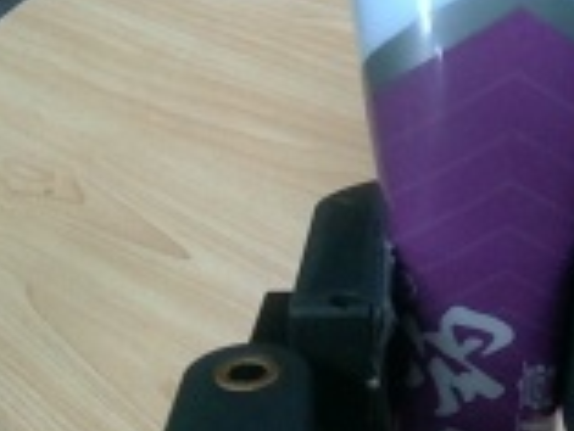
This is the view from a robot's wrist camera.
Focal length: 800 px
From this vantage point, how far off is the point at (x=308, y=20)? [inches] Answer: The point at (x=308, y=20) sits about 18 inches away.
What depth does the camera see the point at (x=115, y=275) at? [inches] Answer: It's 15 inches away.
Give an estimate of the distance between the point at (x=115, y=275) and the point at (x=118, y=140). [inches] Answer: Approximately 3 inches.
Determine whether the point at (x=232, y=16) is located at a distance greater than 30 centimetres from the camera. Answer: yes
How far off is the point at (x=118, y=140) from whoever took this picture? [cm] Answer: That's 43 centimetres.
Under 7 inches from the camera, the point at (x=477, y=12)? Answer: yes
